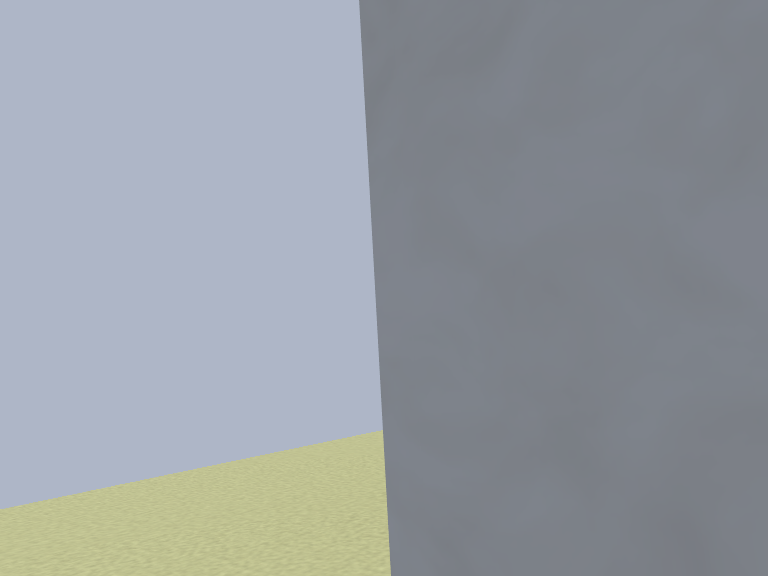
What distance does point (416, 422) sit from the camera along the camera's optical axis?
1.200 meters

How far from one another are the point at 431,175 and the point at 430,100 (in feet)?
0.576

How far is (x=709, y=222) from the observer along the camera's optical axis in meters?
0.896

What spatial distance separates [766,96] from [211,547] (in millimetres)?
18222

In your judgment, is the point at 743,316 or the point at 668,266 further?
the point at 668,266

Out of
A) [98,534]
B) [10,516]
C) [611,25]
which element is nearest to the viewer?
[611,25]

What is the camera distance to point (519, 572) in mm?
1036

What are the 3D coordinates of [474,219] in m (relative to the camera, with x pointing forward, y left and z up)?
(1.155, -0.191, 0.144)

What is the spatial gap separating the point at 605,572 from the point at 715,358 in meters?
0.412

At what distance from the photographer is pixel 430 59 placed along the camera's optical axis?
1258 millimetres

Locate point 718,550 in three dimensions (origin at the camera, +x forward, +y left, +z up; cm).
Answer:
(85.2, -52.0, -40.8)

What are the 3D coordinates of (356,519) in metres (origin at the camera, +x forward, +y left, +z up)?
(18.344, 0.920, -7.749)

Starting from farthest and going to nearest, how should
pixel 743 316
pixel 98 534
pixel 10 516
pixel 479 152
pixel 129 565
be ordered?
pixel 10 516 → pixel 98 534 → pixel 129 565 → pixel 479 152 → pixel 743 316

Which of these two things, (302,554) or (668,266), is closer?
(668,266)

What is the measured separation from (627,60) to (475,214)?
0.393m

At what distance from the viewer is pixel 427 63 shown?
4.140 feet

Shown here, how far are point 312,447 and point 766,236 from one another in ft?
123.570

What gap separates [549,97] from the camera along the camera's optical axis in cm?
107.8

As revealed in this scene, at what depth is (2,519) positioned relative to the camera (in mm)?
21252

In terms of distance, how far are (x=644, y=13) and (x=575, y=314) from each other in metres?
0.554

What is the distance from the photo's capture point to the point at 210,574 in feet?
45.902

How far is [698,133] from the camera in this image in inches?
36.06

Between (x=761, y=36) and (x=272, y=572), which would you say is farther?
(x=272, y=572)
